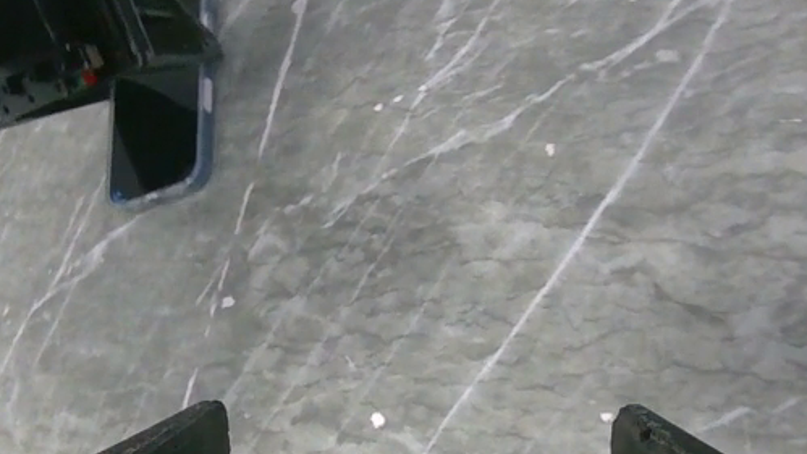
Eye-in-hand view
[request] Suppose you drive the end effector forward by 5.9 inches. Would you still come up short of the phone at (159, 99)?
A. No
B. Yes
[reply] B
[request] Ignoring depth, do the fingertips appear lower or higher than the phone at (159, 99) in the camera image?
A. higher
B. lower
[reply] B
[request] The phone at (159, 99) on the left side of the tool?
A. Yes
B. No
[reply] A
